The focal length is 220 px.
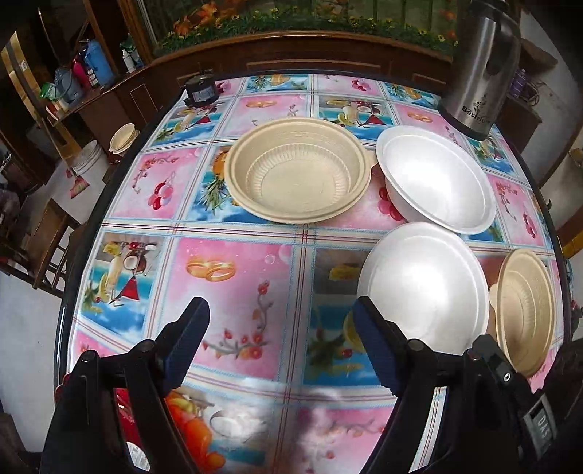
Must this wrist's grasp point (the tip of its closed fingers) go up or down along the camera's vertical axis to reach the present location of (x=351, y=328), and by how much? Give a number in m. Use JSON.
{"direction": "down", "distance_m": 0.042}

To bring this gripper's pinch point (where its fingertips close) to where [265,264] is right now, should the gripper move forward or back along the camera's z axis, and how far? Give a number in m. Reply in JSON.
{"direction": "forward", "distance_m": 0.078}

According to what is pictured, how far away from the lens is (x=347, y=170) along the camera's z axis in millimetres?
232

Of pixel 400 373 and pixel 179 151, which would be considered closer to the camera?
pixel 400 373

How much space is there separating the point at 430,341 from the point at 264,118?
36.2cm

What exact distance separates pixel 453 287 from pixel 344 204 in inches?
5.00

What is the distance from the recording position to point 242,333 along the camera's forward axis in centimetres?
18.2

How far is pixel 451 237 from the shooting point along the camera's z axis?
0.150m

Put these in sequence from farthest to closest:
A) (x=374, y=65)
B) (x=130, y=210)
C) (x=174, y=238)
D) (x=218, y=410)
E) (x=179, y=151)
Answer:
(x=374, y=65) > (x=179, y=151) > (x=130, y=210) > (x=174, y=238) > (x=218, y=410)

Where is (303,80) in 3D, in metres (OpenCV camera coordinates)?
(0.047, -0.320, 0.370)

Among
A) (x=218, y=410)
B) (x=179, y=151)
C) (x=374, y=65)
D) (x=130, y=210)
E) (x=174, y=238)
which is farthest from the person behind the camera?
(x=374, y=65)

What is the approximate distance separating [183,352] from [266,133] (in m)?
0.234

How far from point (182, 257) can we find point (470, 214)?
1.034ft

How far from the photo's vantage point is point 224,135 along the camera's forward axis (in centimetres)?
30.5

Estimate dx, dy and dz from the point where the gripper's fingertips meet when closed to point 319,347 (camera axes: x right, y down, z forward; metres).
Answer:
(0.033, 0.056, 0.040)

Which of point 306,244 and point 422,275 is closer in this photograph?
point 422,275

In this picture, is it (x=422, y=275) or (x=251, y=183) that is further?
(x=251, y=183)

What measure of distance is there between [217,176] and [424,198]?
25.6cm

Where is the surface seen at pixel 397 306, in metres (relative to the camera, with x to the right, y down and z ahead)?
(0.100, 0.058, 0.166)

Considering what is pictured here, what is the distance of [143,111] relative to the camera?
1005mm

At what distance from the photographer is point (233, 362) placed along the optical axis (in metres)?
0.170

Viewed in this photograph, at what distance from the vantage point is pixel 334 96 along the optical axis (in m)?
0.333

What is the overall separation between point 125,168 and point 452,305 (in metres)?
0.488

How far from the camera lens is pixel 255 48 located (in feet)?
2.554

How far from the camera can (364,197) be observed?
0.231 m

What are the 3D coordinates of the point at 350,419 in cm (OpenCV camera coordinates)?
(5.9, 15.2, 13.7)

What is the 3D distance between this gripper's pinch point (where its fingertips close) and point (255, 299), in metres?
0.070
